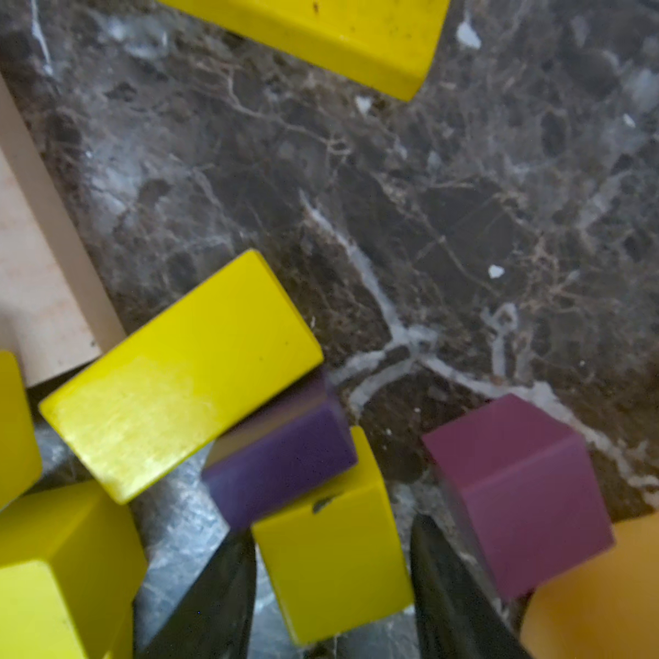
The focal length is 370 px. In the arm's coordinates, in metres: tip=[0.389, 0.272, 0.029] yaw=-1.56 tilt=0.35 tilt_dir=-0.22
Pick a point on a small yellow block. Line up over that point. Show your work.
Small yellow block: pixel (331, 570)
Where the gripper would land: (333, 537)
Gap right in the picture ≈ -0.002 m
Gap up in the picture ≈ 0.005 m (measured parallel to the ground, though from here the point appears below the landing spot)
Picture right, in the arm's axes = (cos(yaw), sin(yaw)) = (cos(-1.56), sin(-1.56)) = (0.011, -1.000)
Picture up, in the arm's axes = (-sin(yaw), cos(yaw)) = (1.000, 0.011)
Move = gap right * picture right + gap up * picture up = -0.002 * (0.011, -1.000) + 0.005 * (1.000, 0.011) = (0.005, 0.002) m
New position = tip + move = (0.389, 0.272) + (0.005, 0.002) = (0.394, 0.274) m
Distance to move = sqrt(0.005^2 + 0.002^2) = 0.005 m
Lined up before the move (within 0.02 m)? 0.005 < 0.02, so yes
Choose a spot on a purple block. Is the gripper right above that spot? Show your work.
Purple block: pixel (280, 462)
Where the gripper would land: (333, 537)
Gap right in the picture ≈ -0.012 m
Gap up in the picture ≈ 0.027 m
Picture right, in the arm's axes = (cos(yaw), sin(yaw)) = (cos(-1.56), sin(-1.56)) = (0.011, -1.000)
Picture up, in the arm's axes = (-sin(yaw), cos(yaw)) = (1.000, 0.011)
Move = gap right * picture right + gap up * picture up = -0.012 * (0.011, -1.000) + 0.027 * (1.000, 0.011) = (0.027, 0.012) m
New position = tip + move = (0.389, 0.272) + (0.027, 0.012) = (0.416, 0.284) m
Distance to move = sqrt(0.027^2 + 0.012^2) = 0.030 m
Lined up (within 0.02 m)? 0.030 >= 0.02, so no
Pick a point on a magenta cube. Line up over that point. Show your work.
Magenta cube: pixel (519, 485)
Where the gripper would land: (333, 537)
Gap right in the picture ≈ 0.040 m
Gap up in the picture ≈ 0.020 m
Picture right, in the arm's axes = (cos(yaw), sin(yaw)) = (cos(-1.56), sin(-1.56)) = (0.011, -1.000)
Picture up, in the arm's axes = (-sin(yaw), cos(yaw)) = (1.000, 0.011)
Move = gap right * picture right + gap up * picture up = 0.040 * (0.011, -1.000) + 0.020 * (1.000, 0.011) = (0.020, -0.040) m
New position = tip + move = (0.389, 0.272) + (0.020, -0.040) = (0.409, 0.232) m
Distance to move = sqrt(0.020^2 + (-0.040)^2) = 0.045 m
Lined up before the move (within 0.02 m)? 0.045 >= 0.02, so no
